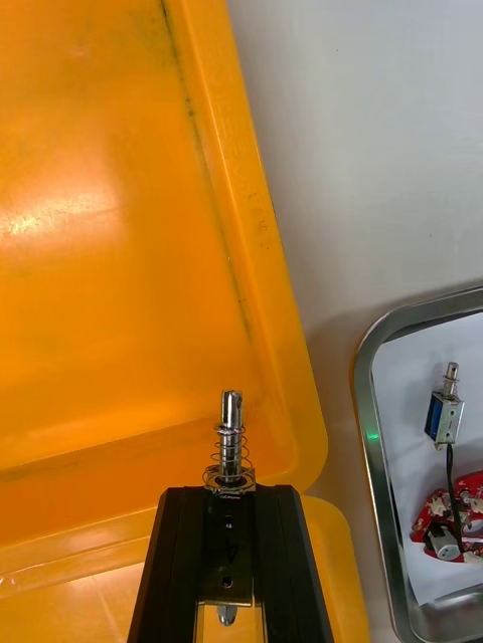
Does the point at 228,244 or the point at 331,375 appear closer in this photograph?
the point at 228,244

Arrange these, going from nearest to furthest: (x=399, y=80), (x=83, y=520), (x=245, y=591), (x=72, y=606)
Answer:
(x=245, y=591) → (x=83, y=520) → (x=399, y=80) → (x=72, y=606)

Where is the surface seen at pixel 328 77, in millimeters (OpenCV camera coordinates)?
(52, -126, 211)

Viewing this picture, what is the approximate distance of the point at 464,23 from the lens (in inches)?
8.27

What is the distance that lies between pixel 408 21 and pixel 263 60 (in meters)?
0.080

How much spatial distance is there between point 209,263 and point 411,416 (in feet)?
0.540

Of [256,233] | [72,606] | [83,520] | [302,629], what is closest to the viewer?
[302,629]

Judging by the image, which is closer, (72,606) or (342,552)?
(342,552)

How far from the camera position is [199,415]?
0.251 metres

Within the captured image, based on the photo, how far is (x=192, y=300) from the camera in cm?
23.3

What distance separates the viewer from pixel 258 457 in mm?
204

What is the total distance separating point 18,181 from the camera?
21.2 centimetres

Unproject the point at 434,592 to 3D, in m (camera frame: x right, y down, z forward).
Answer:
(0.152, 0.211, 0.294)

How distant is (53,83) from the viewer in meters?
0.202

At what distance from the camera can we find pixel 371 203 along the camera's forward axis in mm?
228

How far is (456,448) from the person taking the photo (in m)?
0.266

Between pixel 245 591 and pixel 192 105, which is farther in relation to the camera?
pixel 192 105

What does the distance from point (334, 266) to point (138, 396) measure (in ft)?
0.470

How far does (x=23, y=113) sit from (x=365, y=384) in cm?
23.5

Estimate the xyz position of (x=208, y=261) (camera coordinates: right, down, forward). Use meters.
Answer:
(-0.013, -0.029, 0.229)

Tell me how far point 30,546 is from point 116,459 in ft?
0.201

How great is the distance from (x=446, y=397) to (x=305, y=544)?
19.9 cm

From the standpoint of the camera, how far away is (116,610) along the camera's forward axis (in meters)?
0.279
